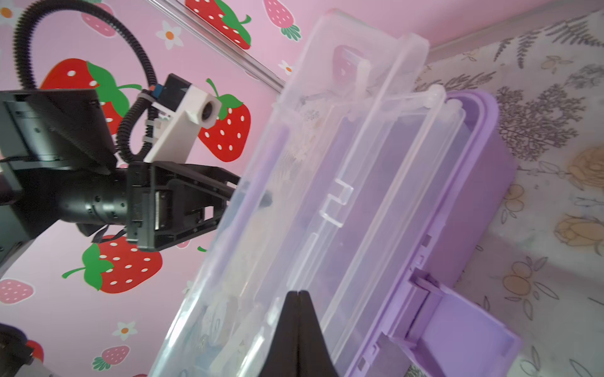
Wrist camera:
Pixel [125, 339]: less than 100 cm from camera? Write 1 for yes and 0 for no. -> 1
How far is pixel [312, 288] from me, looking through this camera? -> 13.0 cm
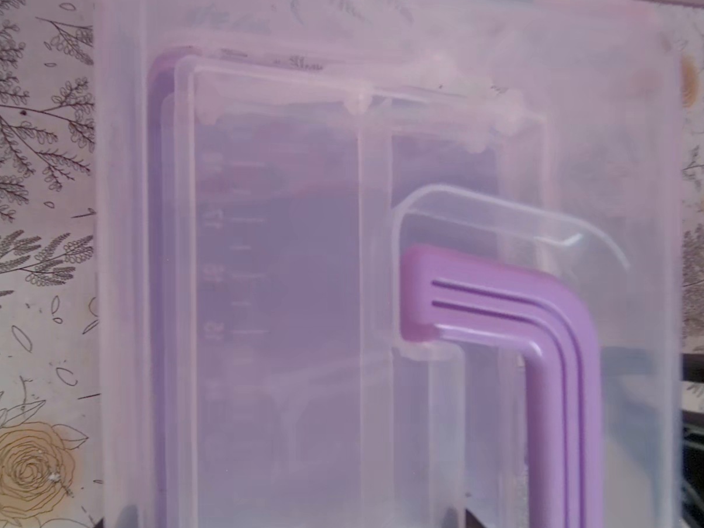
Pixel [19, 218]: less than 40 cm from camera? Write 1 for yes and 0 for no. -> 1
How far is pixel [665, 63] from me, looking through this camera? -> 36.2 cm
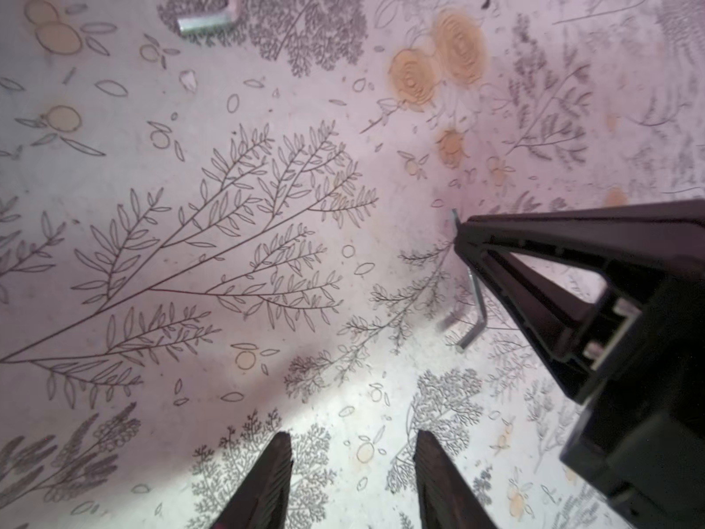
Pixel [384, 346]: less than 30 cm from camera? Write 1 for yes and 0 for no. -> 1
How far is pixel [75, 75] from me, looking through this camera? -> 10.2 cm
